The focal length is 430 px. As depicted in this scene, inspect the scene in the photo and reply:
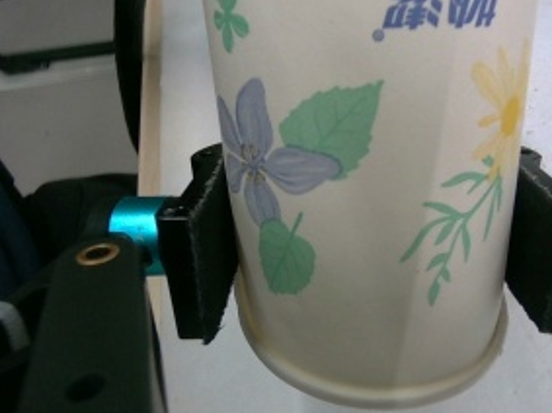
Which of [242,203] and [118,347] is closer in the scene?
[118,347]

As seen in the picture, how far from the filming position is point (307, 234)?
3.00 inches

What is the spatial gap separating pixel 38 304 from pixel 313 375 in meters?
0.052

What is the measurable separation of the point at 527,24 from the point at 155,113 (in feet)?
0.737

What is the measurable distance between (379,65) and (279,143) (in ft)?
0.068

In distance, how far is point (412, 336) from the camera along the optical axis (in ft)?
0.259

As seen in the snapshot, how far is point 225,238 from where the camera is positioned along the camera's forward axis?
0.308 ft

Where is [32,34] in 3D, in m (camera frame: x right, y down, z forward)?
(-0.781, -0.560, 1.453)

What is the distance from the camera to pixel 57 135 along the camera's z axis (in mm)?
1241

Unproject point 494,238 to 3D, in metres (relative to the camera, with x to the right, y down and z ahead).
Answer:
(0.042, 0.006, 0.077)

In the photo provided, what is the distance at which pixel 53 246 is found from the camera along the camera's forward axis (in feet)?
1.072

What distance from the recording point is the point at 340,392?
8.5cm

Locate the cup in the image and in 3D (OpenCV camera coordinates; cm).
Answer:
[373,156], at (1.6, -0.8, 6.7)

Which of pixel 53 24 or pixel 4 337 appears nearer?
pixel 4 337

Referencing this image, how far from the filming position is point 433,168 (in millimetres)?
67

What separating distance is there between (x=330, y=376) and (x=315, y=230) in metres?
0.032

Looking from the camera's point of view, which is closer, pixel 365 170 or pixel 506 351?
pixel 365 170

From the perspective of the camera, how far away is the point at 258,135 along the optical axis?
0.074m
